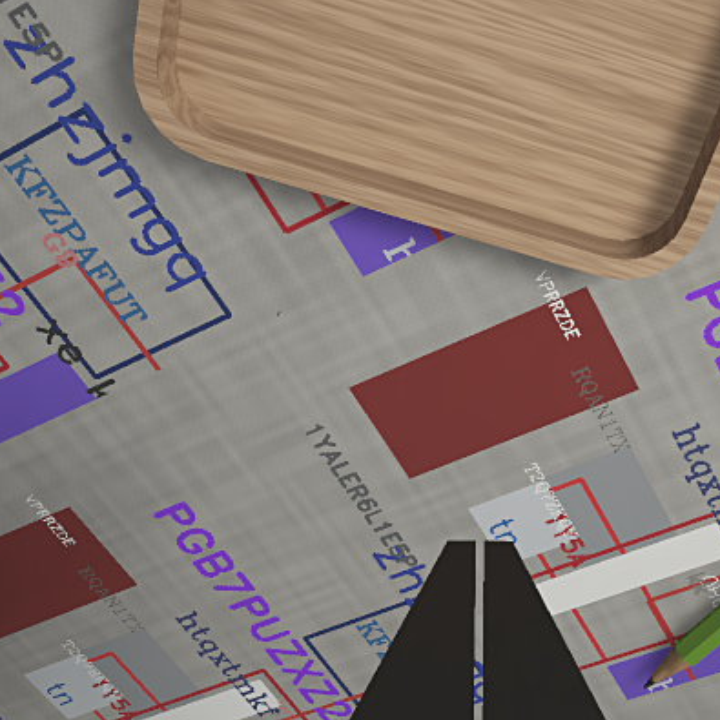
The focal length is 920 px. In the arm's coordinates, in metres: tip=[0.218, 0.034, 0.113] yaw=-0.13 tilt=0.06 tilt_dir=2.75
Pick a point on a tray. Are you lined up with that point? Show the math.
Tray: at (480, 37)
Spot straight below the gripper: (510, 245)
Offset right in the image ~ -0.009 m
Offset up in the image ~ 0.046 m
Image right, in the arm's axes = (cos(yaw), sin(yaw)) = (cos(-0.13), sin(-0.13)) = (0.992, -0.130)
Image up, in the arm's axes = (-sin(yaw), cos(yaw)) = (0.130, 0.992)
Move = offset right * image right + offset up * image up = -0.009 * (0.992, -0.130) + 0.046 * (0.130, 0.992) = (-0.003, 0.047) m
Goal = tip + move = (0.218, 0.034) + (-0.003, 0.047) = (0.215, 0.081) m
Length of the move = sqrt((-0.003)**2 + 0.047**2) = 0.047 m
Lined up (within 0.02 m)? 0.047 >= 0.02, so no
